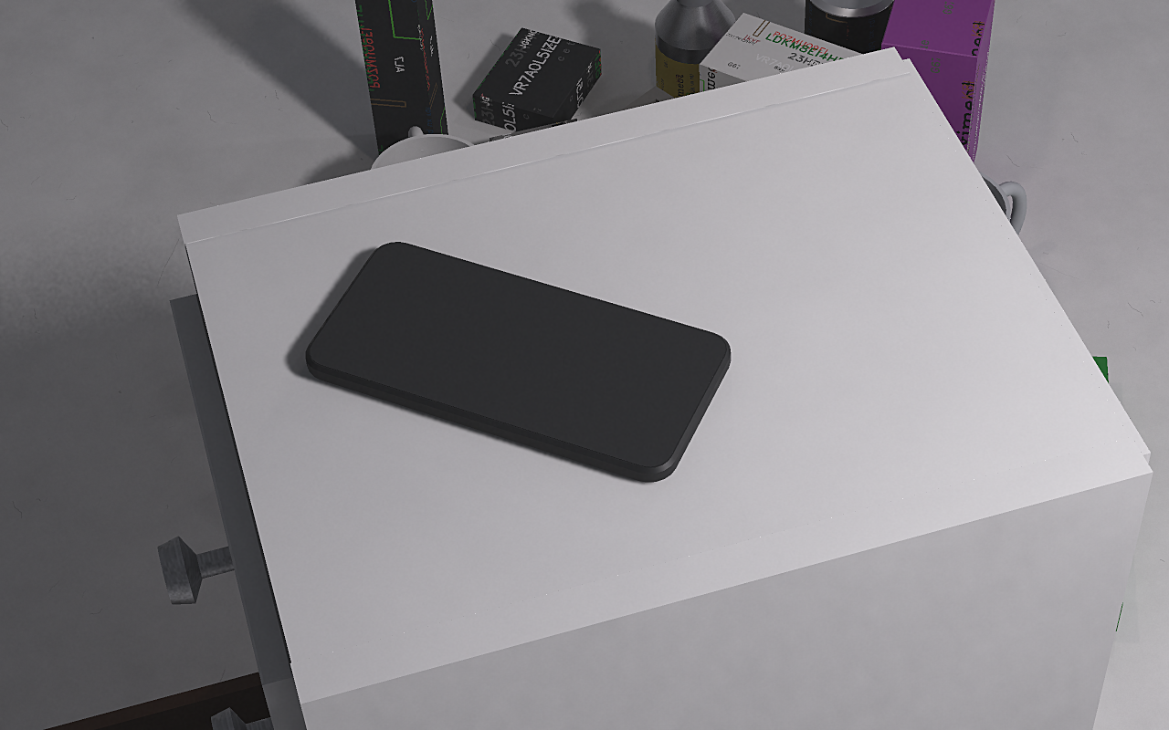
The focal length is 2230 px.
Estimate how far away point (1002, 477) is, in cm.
81.5
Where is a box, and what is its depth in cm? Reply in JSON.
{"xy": [537, 82], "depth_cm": 171.3}
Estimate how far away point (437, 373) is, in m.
0.850
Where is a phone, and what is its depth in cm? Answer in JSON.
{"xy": [521, 359], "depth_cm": 85.3}
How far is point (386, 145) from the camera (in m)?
1.681
